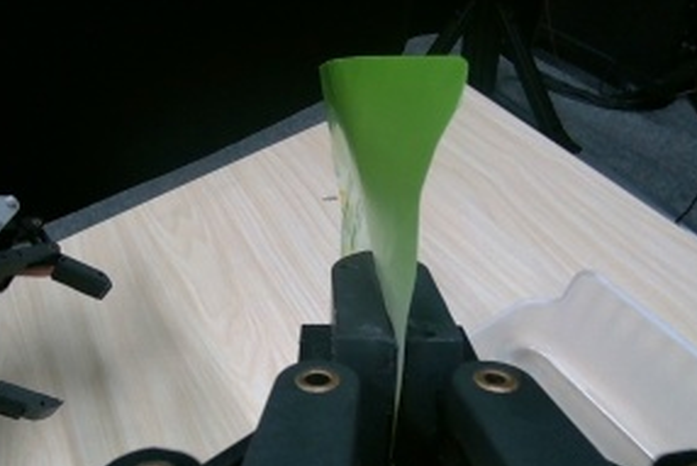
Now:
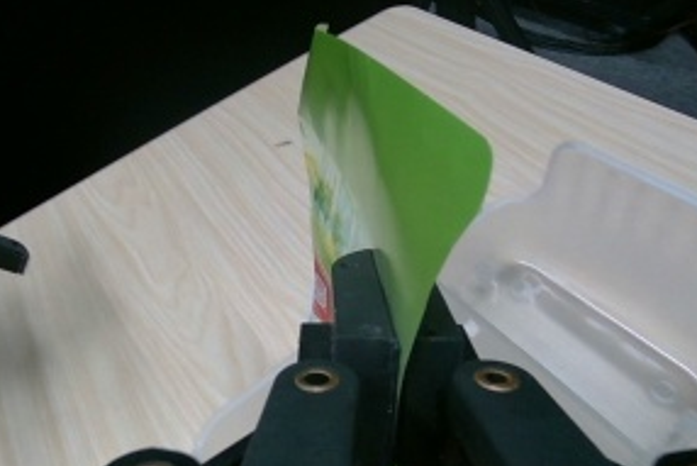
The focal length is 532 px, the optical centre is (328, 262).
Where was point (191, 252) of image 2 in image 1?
[243, 292]
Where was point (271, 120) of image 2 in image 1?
[319, 172]
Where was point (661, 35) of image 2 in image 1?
[670, 98]
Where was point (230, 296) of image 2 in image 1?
[278, 340]
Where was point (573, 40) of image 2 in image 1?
[588, 90]
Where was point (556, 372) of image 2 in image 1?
hidden
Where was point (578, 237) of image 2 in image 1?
[586, 341]
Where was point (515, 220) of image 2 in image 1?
[535, 317]
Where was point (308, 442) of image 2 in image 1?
on the gripper
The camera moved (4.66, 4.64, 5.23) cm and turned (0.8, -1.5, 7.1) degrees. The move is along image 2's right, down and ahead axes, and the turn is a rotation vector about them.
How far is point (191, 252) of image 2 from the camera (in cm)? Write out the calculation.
Match in image 1: (243, 292)
Lens distortion: small
Without the rotation = (243, 292) rotated by (-0.8, 1.5, -7.1) degrees = (262, 309)
Shift in x = 262 - 191 = 71 px
Pixels from centre = 262 - 328 = -66 px
Depth = (focal length * move right - pixels from centre * move ahead) / shift = (532 * 4.66 - (-66) * 5.23) / 71 = (2479.12 - (-345.18)) / 71 = 2824.3 / 71 = 39.8 cm
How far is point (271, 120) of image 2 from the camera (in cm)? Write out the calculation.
Match in image 1: (319, 172)
Lens distortion: small
Without the rotation = (319, 172) rotated by (-0.8, 1.5, -7.1) degrees = (322, 181)
Shift in y = 181 - 120 = 61 px
Pixels from centre = 181 - 262 = -81 px
Depth = (focal length * move down - pixels from centre * move ahead) / shift = (532 * 4.64 - (-81) * 5.23) / 61 = (2468.48 - (-423.63)) / 61 = 2892.11 / 61 = 47.4 cm
